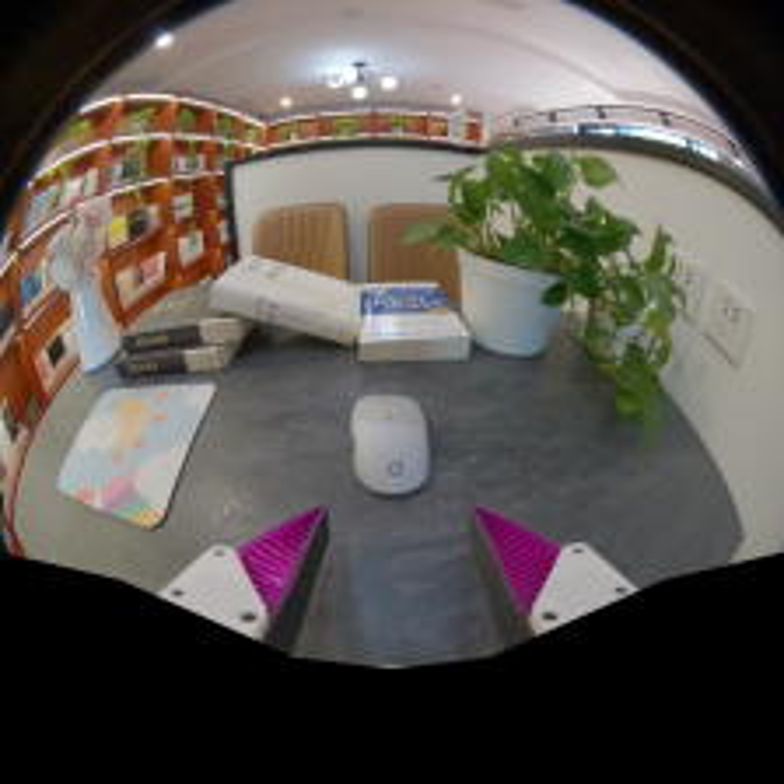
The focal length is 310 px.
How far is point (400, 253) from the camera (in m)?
0.936
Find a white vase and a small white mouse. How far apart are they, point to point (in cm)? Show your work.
White vase: at (502, 309), depth: about 35.7 cm
Small white mouse: at (386, 432), depth: about 24.0 cm
Difference in the image plane: about 19.5 cm
Depth difference = 35.7 - 24.0 = 11.7 cm
Total distance = sqrt(difference in the image plane^2 + depth difference^2) = sqrt(19.5^2 + 11.7^2) = 22.7 cm
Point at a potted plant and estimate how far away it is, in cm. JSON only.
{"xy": [638, 299], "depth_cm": 22.4}
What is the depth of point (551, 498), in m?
0.226
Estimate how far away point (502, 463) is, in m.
0.259
